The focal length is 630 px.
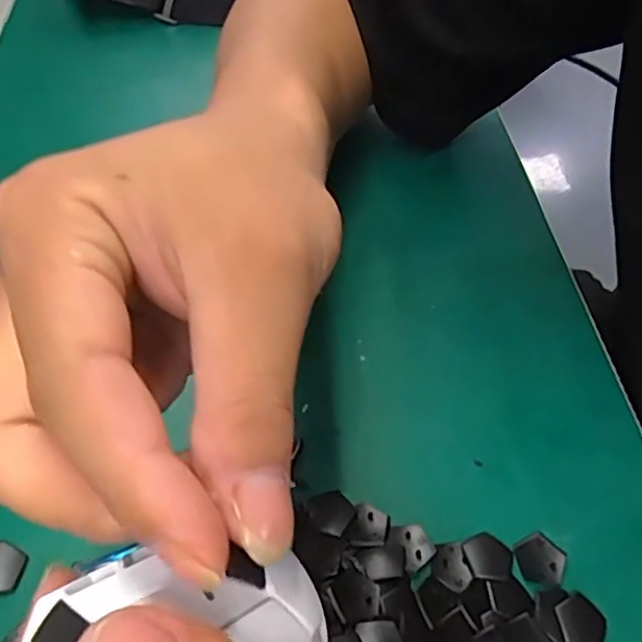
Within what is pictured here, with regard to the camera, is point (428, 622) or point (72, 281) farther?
point (428, 622)

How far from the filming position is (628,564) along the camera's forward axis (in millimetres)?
246

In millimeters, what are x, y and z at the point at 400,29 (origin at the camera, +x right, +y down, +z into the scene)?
(37, -137, 295)

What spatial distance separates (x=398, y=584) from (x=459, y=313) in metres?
0.137

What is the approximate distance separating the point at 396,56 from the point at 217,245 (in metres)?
0.219

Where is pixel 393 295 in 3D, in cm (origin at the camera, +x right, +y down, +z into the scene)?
(3.7, -1.3, 32.1)

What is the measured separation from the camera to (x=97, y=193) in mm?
128

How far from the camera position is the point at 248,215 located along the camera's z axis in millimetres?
134

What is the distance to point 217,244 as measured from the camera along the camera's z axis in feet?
0.430

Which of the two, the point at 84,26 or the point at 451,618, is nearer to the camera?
the point at 451,618

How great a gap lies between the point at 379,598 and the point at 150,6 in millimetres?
436

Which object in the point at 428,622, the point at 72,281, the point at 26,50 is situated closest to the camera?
the point at 72,281

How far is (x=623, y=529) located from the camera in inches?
10.00

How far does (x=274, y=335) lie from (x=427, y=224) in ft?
0.792

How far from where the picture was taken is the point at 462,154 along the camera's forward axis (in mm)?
391

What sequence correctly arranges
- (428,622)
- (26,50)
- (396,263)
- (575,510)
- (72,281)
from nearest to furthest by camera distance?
(72,281)
(428,622)
(575,510)
(396,263)
(26,50)

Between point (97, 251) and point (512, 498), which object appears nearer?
point (97, 251)

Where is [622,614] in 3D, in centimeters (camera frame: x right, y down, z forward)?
(11.3, 10.9, 23.4)

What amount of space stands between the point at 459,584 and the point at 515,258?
17.3cm

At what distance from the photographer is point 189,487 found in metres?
0.110

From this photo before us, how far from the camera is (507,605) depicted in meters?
0.230

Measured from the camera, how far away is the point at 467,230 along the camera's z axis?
0.351 metres
